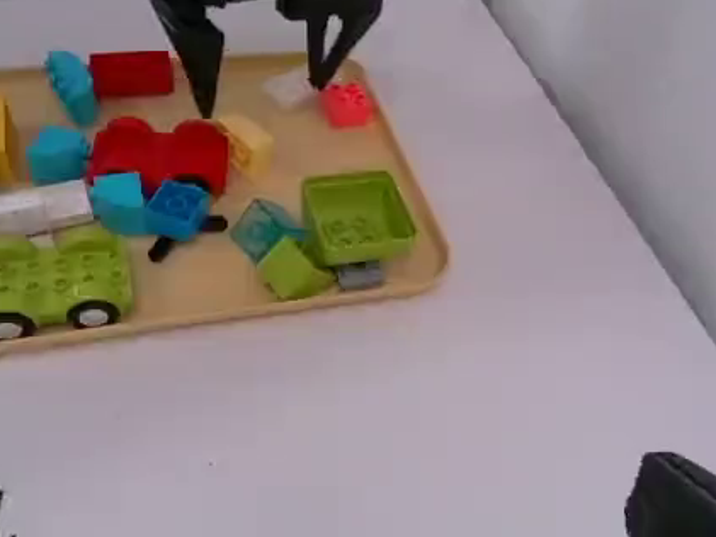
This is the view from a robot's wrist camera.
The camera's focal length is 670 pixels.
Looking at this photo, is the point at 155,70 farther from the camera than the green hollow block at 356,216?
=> yes
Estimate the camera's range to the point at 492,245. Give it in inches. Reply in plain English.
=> Measured from the camera, the point at 492,245 is 19.5 inches away.
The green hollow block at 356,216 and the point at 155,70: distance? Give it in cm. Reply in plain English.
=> Taking depth into account, the green hollow block at 356,216 and the point at 155,70 are 21.9 centimeters apart.
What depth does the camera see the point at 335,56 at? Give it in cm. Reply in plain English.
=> From the lens, the point at 335,56 is about 45.5 centimeters away.
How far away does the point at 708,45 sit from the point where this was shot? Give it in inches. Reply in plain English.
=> The point at 708,45 lies at roughly 19.1 inches from the camera.
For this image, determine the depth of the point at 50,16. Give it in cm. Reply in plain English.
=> The point at 50,16 sits 59.1 centimeters from the camera.
